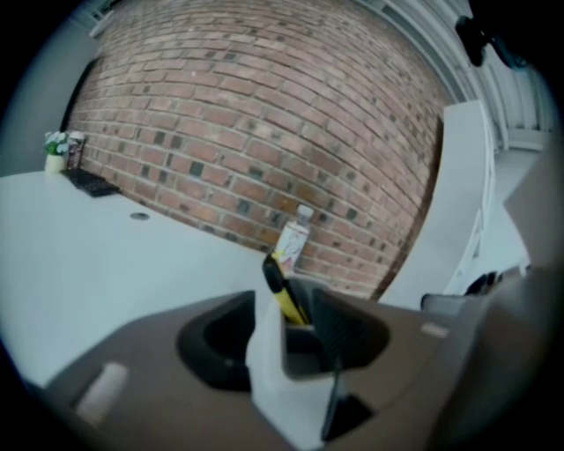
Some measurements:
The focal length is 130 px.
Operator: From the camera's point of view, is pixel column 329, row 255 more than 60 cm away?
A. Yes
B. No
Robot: B. No
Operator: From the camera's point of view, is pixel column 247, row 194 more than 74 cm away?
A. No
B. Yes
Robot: A. No
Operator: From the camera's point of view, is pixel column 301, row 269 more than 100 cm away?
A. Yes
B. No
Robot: B. No
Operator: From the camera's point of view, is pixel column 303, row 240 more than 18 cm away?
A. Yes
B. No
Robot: A. Yes
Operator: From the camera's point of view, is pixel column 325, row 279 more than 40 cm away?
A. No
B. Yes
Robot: B. Yes
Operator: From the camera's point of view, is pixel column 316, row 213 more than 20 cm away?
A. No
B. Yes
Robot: B. Yes
